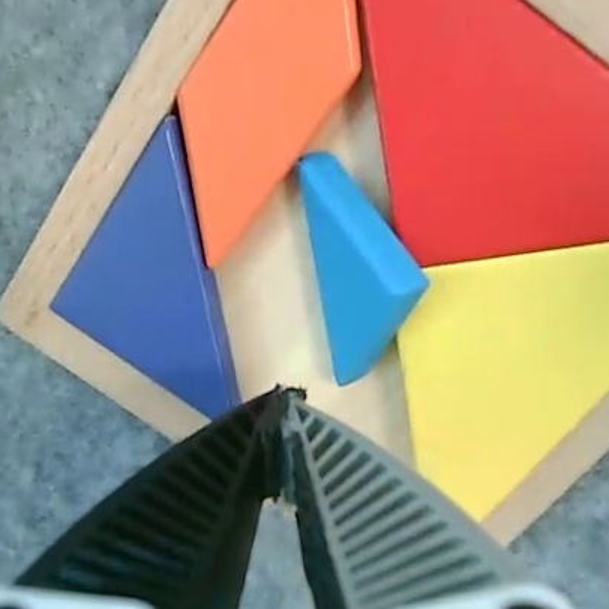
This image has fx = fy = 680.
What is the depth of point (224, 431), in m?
0.113
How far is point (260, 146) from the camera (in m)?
0.127
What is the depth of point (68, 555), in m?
0.085
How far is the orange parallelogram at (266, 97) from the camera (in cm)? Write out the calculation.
Actual span: about 2.5 cm
Endpoints: (199, 54), (318, 130)
Apparent span = sqrt((318 - 199)^2 + (130 - 54)^2) = 141 px
Depth = focal length * actual span / apparent span = 680 * 2.5 / 141 = 12.1 cm
